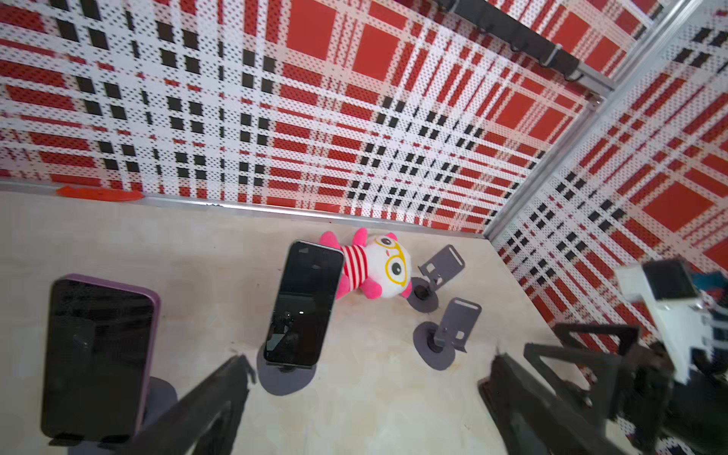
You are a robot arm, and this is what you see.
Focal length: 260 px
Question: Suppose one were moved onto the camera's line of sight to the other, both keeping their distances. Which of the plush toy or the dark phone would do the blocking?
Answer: The dark phone.

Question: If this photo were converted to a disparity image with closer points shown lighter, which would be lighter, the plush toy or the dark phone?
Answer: The dark phone.

